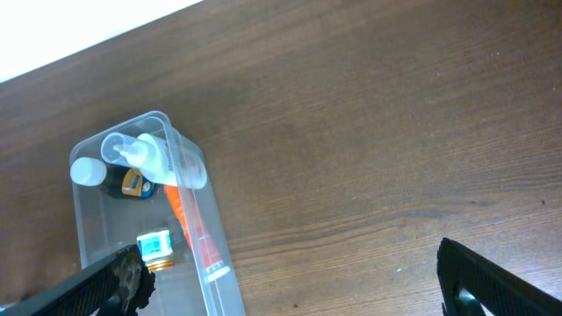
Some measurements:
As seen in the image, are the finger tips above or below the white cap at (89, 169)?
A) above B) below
B
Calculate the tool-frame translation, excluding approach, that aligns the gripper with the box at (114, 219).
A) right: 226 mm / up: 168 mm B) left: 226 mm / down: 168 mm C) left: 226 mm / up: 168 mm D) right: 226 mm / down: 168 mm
B
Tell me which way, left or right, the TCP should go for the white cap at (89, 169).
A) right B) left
B
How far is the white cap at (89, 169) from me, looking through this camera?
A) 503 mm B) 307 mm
B
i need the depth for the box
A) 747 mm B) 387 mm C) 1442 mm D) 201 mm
B
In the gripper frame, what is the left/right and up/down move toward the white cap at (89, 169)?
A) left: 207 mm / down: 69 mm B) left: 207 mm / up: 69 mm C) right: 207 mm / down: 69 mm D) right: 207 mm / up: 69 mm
A
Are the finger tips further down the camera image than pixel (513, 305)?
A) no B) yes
A
